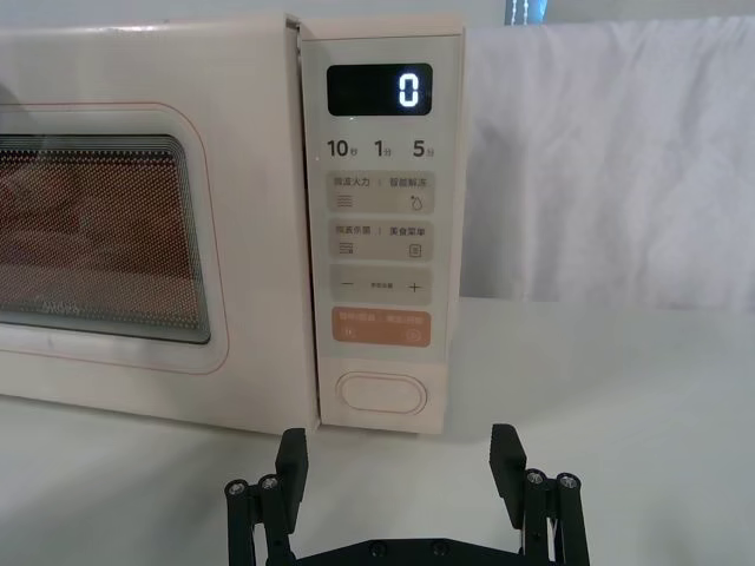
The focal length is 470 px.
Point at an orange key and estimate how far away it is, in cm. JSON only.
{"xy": [380, 327], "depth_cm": 27.5}
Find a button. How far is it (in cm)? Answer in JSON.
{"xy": [380, 393], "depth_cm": 29.1}
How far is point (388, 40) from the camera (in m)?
0.221
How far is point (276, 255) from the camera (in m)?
0.271
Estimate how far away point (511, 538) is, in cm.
24.3
